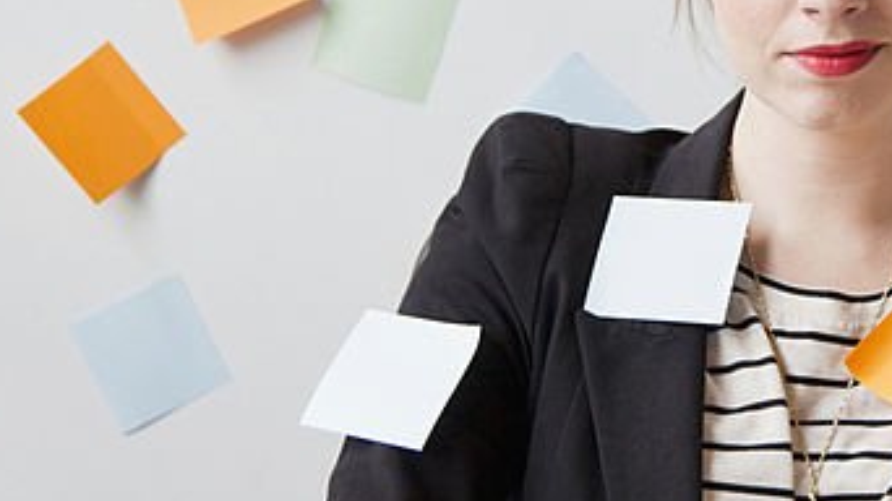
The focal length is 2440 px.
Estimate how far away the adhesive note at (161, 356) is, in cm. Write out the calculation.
Opposite edges: (94, 384), (207, 322)
True span ≈ 11.0 cm
Span in pixels = sqrt((207 - 94)^2 + (384 - 322)^2) = 129 px
Depth = focal length * true span / span in pixels = 2440 * 11.0 / 129 = 208.1 cm
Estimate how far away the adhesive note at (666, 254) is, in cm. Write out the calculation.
Opposite edges: (593, 261), (740, 261)
True span ≈ 9.6 cm
Span in pixels = 740 - 593 = 147 px
Depth = focal length * true span / span in pixels = 2440 * 9.6 / 147 = 159.3 cm
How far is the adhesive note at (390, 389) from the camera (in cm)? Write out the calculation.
Opposite edges: (302, 425), (479, 328)
True span ≈ 12.7 cm
Span in pixels = sqrt((479 - 302)^2 + (425 - 328)^2) = 202 px
Depth = focal length * true span / span in pixels = 2440 * 12.7 / 202 = 153.4 cm
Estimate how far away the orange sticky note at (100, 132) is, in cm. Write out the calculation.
Opposite edges: (61, 74), (147, 177)
True span ≈ 11.4 cm
Span in pixels = sqrt((147 - 61)^2 + (177 - 74)^2) = 134 px
Depth = focal length * true span / span in pixels = 2440 * 11.4 / 134 = 207.6 cm
